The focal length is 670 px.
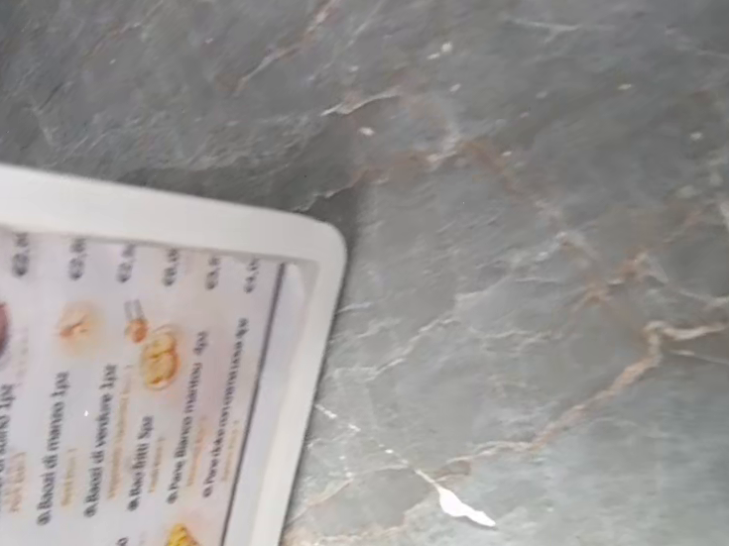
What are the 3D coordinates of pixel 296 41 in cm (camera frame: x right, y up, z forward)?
(-2.2, 6.3, 20.6)

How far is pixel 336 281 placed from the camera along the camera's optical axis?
195mm

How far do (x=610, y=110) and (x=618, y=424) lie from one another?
6.8 cm

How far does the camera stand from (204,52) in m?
0.22

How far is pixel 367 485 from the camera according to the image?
19.5 cm

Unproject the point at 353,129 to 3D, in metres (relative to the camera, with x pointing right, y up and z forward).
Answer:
(-0.005, 0.037, 0.198)

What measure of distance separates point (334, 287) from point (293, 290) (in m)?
0.02

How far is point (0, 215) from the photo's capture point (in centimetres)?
12.3

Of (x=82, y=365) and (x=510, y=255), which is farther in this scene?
(x=510, y=255)

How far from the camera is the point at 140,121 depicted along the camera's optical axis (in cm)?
23.4

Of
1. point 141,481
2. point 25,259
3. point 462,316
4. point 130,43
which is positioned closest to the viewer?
point 25,259

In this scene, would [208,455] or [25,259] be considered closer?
[25,259]

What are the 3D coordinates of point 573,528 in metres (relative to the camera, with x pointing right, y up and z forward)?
(0.051, -0.061, 0.171)

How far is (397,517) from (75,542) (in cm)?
9.0

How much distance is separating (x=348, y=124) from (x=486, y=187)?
44 millimetres

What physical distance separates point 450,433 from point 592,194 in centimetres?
6.6

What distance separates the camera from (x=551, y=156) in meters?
0.17

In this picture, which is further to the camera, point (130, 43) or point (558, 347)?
point (130, 43)

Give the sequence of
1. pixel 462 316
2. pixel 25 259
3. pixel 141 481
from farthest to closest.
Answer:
pixel 462 316, pixel 141 481, pixel 25 259

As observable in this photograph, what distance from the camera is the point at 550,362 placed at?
6.85 inches

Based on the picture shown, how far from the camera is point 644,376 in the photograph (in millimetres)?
165

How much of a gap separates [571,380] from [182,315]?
3.82 inches

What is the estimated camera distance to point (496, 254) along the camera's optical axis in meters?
0.18
